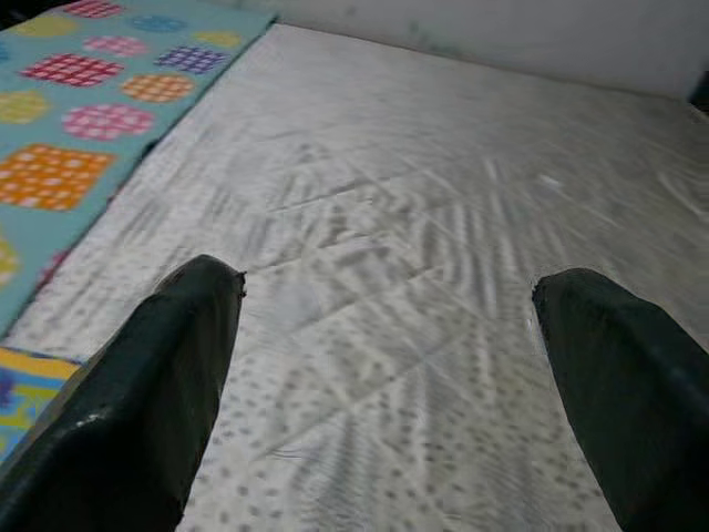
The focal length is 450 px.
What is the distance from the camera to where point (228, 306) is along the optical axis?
0.298 ft

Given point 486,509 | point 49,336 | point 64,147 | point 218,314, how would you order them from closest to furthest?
point 218,314
point 486,509
point 49,336
point 64,147

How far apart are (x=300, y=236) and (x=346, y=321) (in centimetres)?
14.4

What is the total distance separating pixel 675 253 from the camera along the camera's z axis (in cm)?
68.0

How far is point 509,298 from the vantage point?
53.4cm

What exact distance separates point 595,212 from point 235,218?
0.569m

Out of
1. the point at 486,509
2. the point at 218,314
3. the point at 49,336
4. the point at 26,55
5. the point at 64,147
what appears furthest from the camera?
the point at 26,55

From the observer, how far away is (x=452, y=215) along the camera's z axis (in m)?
0.655

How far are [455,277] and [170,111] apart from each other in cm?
54.7

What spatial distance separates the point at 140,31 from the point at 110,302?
0.827 m

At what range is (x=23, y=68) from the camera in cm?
78.7

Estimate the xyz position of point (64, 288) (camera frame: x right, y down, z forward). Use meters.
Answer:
(-0.286, 0.027, 0.445)

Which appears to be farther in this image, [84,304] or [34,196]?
[34,196]

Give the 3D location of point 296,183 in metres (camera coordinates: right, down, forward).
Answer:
(-0.084, -0.112, 0.654)

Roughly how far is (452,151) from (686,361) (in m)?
0.795

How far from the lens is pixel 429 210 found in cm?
65.6

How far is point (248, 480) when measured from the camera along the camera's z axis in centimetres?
33.4

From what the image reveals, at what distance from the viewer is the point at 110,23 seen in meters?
1.011

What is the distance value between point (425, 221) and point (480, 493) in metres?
0.366

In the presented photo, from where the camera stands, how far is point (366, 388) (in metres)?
0.410

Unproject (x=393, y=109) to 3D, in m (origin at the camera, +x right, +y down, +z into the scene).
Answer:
(0.080, -0.310, 0.925)

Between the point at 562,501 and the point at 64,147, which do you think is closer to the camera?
the point at 562,501

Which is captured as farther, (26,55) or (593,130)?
(593,130)
